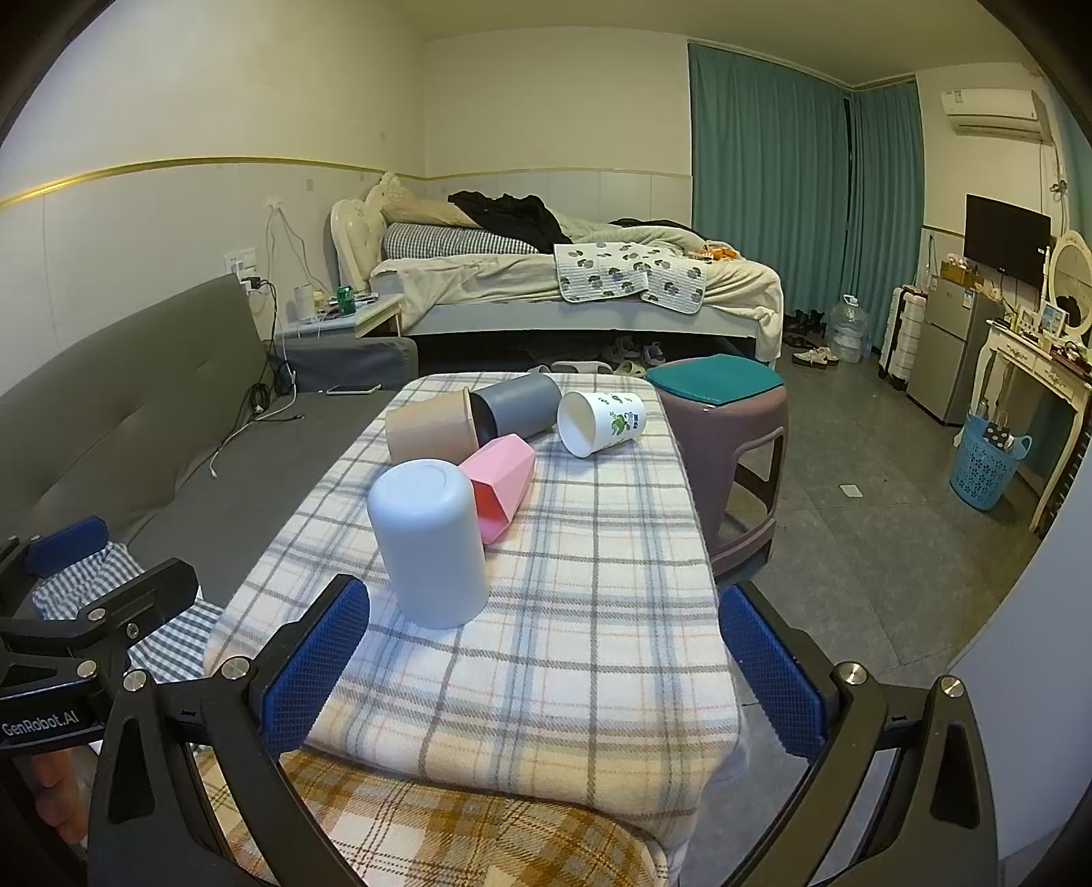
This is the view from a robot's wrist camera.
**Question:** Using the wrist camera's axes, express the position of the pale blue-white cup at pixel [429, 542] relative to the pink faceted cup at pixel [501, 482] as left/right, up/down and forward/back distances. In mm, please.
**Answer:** 32 mm to the left, 30 mm down, 97 mm back

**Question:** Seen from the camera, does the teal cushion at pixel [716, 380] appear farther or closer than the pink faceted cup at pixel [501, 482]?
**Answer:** Farther

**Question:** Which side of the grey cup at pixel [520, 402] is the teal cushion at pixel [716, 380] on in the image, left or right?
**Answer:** Right

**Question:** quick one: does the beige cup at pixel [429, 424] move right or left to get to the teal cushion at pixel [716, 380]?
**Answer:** Right

